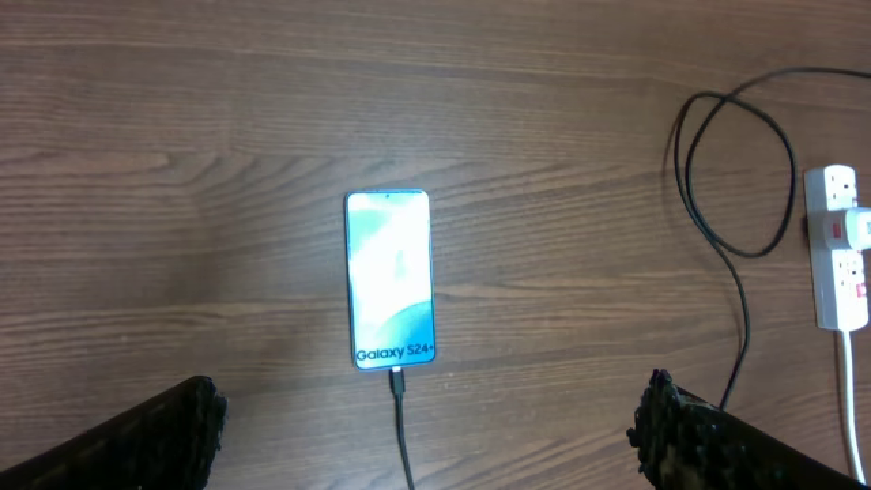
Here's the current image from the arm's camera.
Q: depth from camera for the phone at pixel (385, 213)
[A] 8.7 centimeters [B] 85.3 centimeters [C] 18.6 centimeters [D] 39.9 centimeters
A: D
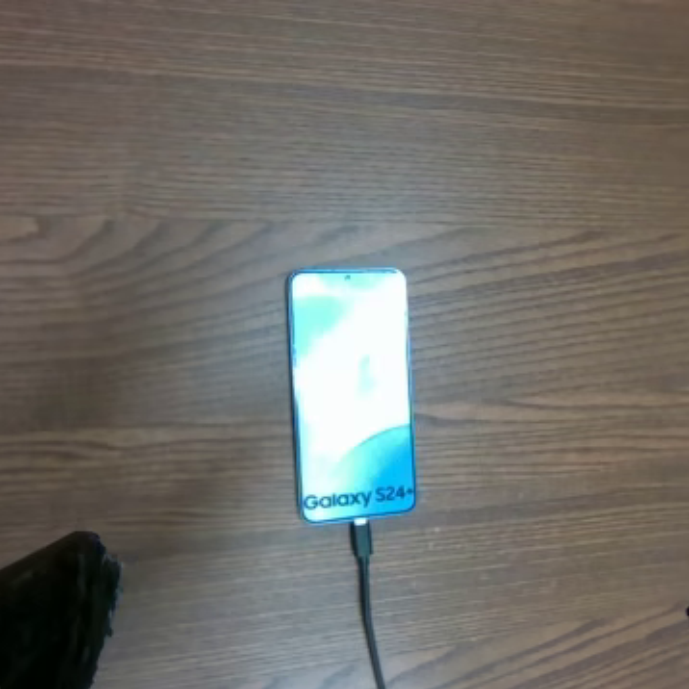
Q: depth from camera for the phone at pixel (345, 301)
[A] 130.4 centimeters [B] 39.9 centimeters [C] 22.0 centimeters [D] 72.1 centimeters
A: B
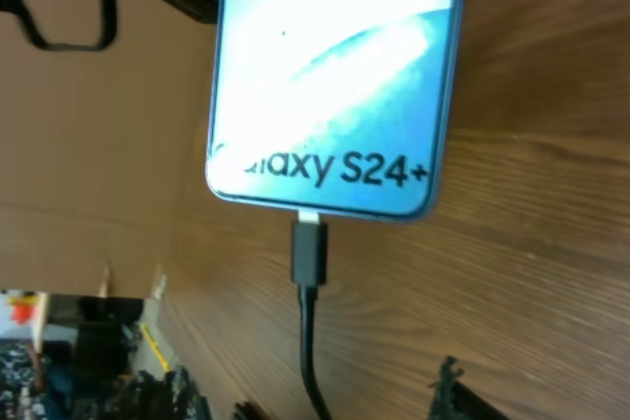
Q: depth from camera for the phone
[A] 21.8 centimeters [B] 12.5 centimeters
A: B
